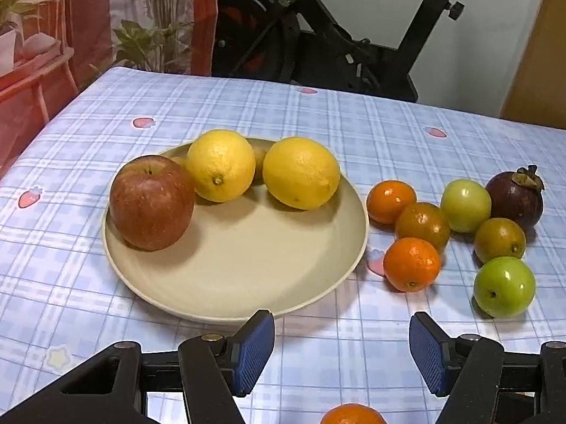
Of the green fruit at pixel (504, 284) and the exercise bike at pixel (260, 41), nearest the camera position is the green fruit.
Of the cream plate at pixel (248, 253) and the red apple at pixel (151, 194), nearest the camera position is the red apple.
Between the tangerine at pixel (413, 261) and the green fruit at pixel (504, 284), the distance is 6.6 centimeters.
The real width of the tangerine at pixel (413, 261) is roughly 4.0 centimeters.
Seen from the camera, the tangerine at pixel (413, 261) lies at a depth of 26.2 centimeters.
